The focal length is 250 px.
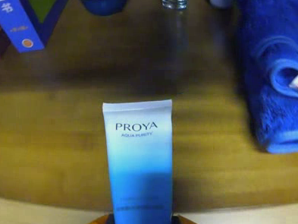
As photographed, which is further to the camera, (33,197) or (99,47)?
(99,47)

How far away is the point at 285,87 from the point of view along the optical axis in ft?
0.503

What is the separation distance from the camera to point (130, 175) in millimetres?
119

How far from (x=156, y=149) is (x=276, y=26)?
13.6cm

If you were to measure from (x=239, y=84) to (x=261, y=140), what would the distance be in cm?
7.6

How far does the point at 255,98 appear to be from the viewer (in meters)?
0.185

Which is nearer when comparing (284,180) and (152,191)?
(152,191)

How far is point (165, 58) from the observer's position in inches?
9.91

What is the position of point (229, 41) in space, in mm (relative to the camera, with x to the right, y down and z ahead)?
(92, -94, 265)

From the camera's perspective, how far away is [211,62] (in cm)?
24.6

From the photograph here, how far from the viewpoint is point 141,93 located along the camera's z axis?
0.227 metres

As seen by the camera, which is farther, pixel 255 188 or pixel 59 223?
pixel 59 223

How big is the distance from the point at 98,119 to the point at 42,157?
61 millimetres

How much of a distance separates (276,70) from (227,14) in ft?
0.641

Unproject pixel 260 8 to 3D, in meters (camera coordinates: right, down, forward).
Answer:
(0.089, -0.096, 0.169)

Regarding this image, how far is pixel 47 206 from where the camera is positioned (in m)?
0.172

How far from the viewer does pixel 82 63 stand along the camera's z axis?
0.831ft
